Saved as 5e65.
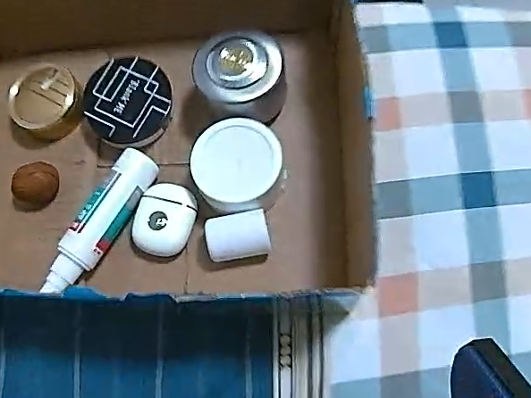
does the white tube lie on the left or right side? Left.
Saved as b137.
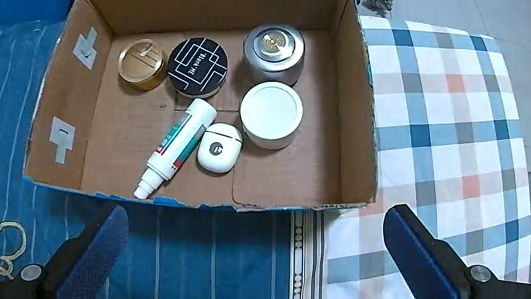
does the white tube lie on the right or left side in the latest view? Left.
